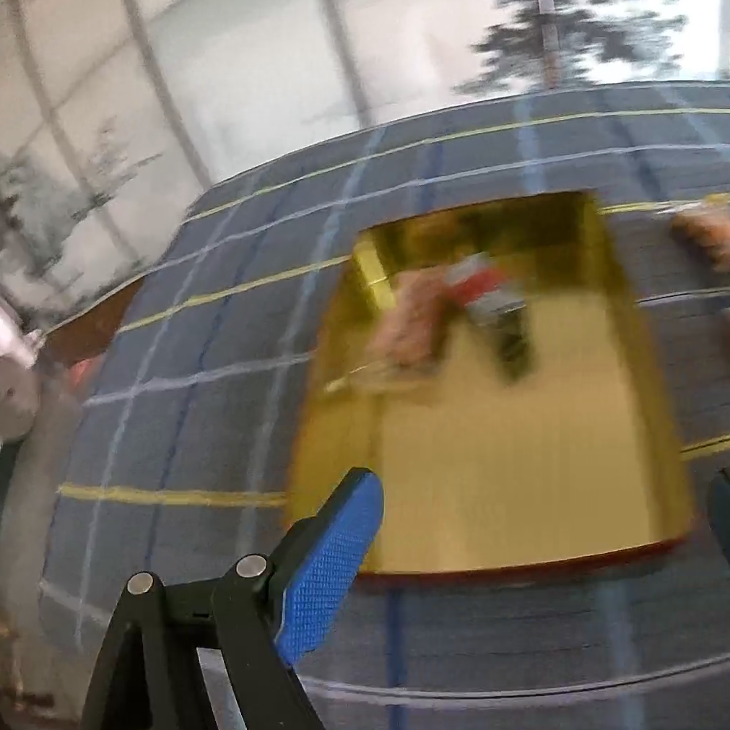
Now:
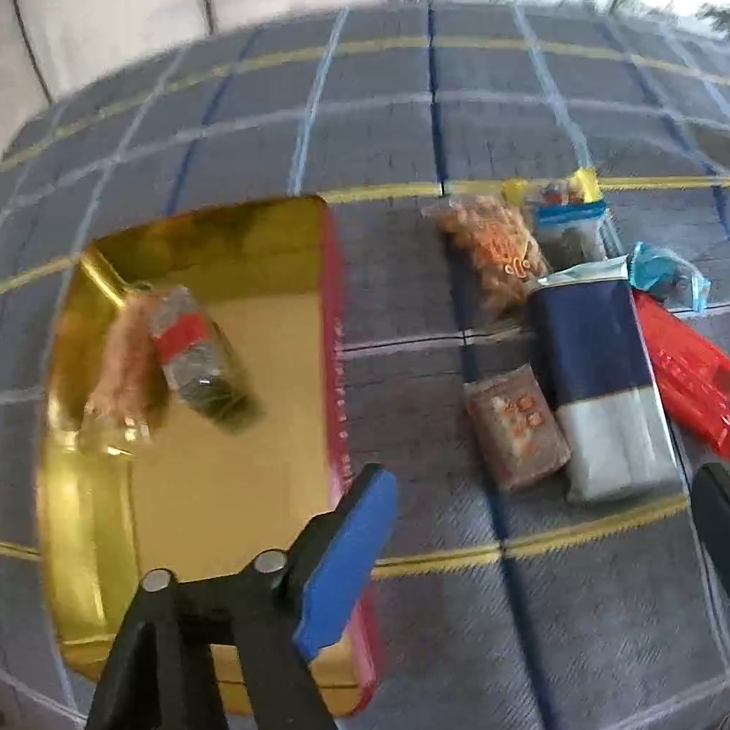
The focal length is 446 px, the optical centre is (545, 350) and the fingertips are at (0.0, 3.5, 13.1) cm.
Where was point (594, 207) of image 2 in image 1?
out of view
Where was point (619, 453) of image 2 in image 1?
out of view
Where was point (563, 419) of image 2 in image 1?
out of view
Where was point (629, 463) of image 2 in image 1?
out of view
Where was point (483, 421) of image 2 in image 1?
out of view
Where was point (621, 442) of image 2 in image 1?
out of view
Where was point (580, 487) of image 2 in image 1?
out of view
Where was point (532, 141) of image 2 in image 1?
[712, 172]
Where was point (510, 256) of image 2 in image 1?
out of view
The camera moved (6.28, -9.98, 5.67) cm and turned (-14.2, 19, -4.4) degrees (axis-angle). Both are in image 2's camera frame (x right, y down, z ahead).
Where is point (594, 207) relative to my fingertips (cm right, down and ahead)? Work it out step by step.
In image 1: out of view, so can't triangulate
Estimated depth ~ 26.3 cm
Right of the camera ~ 3.0 cm
Down from the camera ~ -8.8 cm
From the fingertips = (right, down, depth) - fingertips = (3.0, -8.8, 26.3) - (0.0, 3.5, 13.1) = (3.0, -12.3, 13.2) cm
Would the fingertips close on that exact spot? no
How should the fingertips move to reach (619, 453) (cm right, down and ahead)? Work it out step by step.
In image 1: out of view, so can't triangulate
Estimated depth ~ 20.3 cm
Right of the camera ~ 3.5 cm
Down from the camera ~ 4.8 cm
From the fingertips = (right, down, depth) - fingertips = (3.5, 4.8, 20.3) - (0.0, 3.5, 13.1) = (3.5, 1.3, 7.2) cm
Would the fingertips close on that exact spot? no
